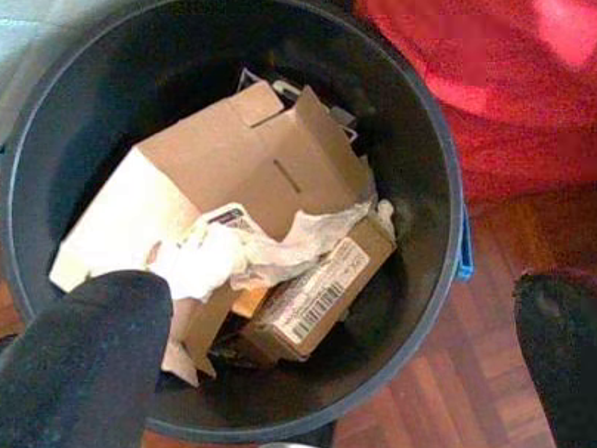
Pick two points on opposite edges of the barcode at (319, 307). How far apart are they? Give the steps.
Real span ≈ 5.5 cm
Endpoints: (295, 335), (339, 285)
Span in pixels = √((339 − 295)² + (335 − 285)²) = 67 px
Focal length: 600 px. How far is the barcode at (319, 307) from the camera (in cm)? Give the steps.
Depth = focal length × real span ÷ span in pixels = 600 × 5.5 ÷ 67 = 49.3 cm
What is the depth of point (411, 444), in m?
0.657
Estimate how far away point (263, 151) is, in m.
0.464
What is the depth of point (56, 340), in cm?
7.0
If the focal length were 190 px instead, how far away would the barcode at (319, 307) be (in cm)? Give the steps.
Depth = focal length × real span ÷ span in pixels = 190 × 5.5 ÷ 67 = 15.6 cm
